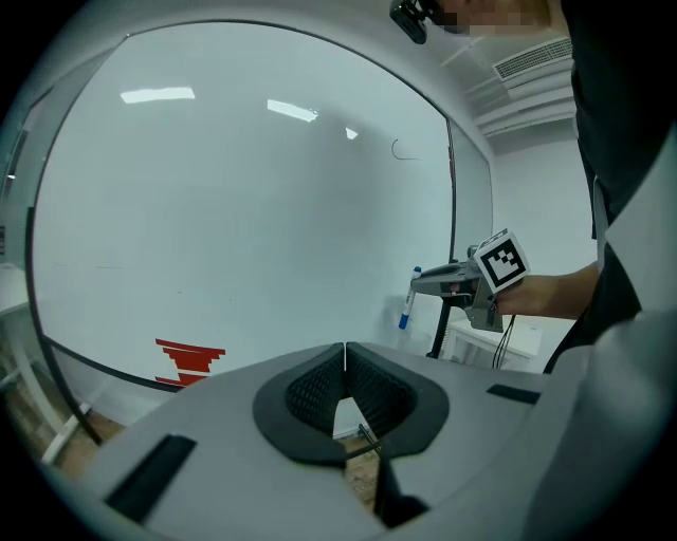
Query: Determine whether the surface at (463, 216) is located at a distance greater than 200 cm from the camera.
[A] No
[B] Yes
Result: A
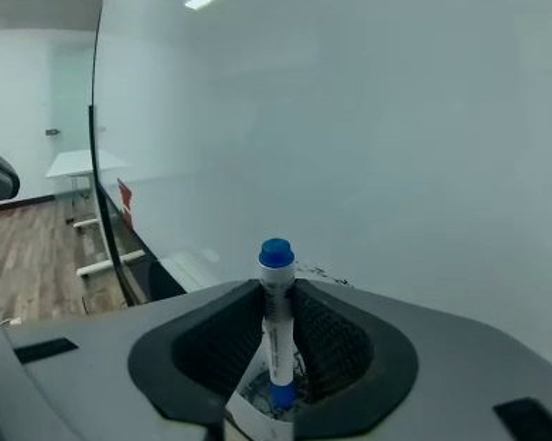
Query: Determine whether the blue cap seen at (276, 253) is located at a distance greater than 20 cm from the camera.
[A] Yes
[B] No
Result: B
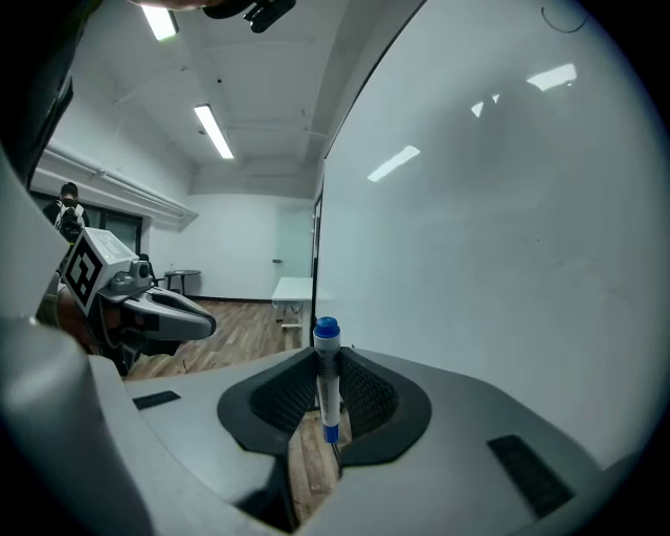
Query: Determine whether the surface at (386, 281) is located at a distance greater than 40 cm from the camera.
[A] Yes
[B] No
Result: B
